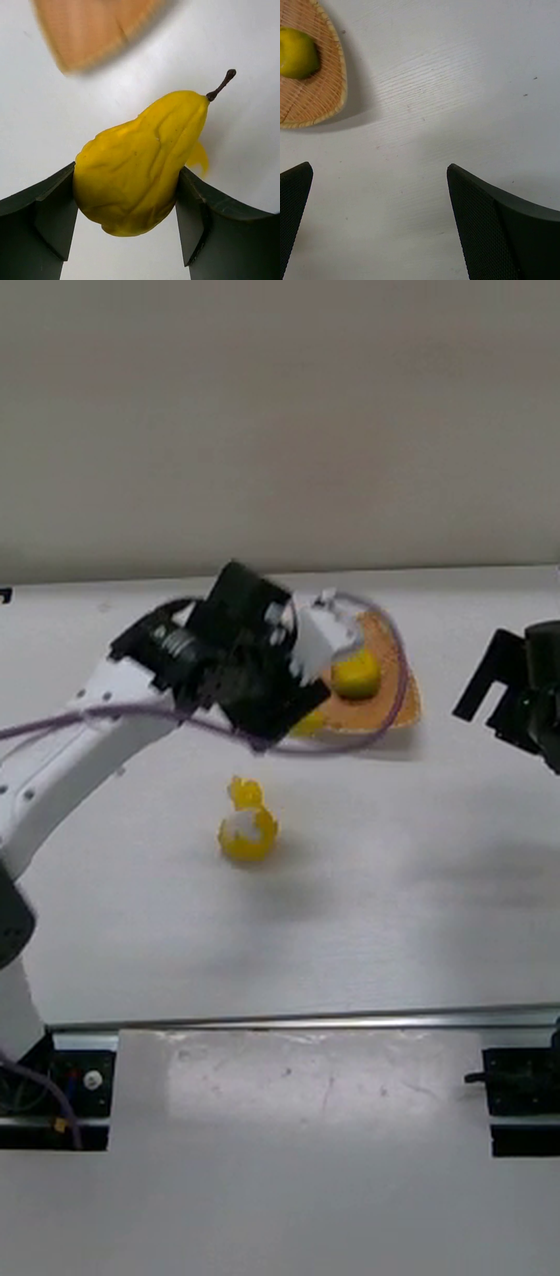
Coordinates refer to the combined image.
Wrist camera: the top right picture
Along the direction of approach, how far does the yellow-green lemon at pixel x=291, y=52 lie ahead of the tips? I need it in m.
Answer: 0.199 m
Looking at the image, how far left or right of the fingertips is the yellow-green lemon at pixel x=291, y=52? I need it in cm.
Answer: 12.3 cm left
